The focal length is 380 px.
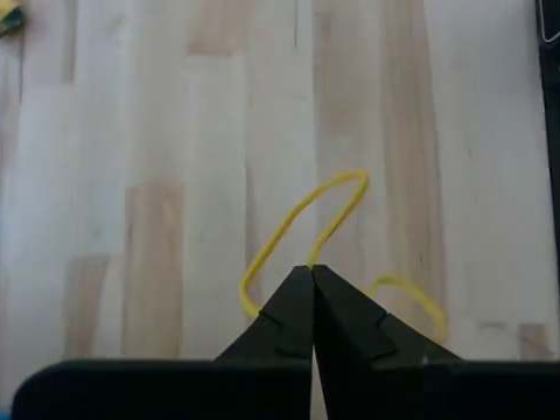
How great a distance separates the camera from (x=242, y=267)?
0.814 feet

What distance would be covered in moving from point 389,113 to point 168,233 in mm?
167

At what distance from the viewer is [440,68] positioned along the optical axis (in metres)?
0.24

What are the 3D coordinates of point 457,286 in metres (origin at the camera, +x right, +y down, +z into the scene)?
(0.108, 0.047, 0.229)

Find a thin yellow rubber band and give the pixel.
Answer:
(340, 215)

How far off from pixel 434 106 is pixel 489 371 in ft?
0.78

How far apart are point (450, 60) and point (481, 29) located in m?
0.03

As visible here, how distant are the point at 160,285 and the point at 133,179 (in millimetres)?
77

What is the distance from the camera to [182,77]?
0.27 meters

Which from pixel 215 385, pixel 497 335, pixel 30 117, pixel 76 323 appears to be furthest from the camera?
pixel 30 117

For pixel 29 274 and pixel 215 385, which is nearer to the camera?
pixel 215 385

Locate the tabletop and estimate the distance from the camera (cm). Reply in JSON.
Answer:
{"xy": [159, 152], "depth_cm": 26.4}

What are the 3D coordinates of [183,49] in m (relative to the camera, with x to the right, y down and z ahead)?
(-0.069, -0.114, 0.269)

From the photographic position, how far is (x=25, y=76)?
0.28 metres

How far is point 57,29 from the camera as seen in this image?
28.5 cm

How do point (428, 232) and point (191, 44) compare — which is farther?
point (191, 44)

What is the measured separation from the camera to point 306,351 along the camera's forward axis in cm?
6.0

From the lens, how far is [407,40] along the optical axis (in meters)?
0.25

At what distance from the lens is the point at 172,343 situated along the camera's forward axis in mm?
249
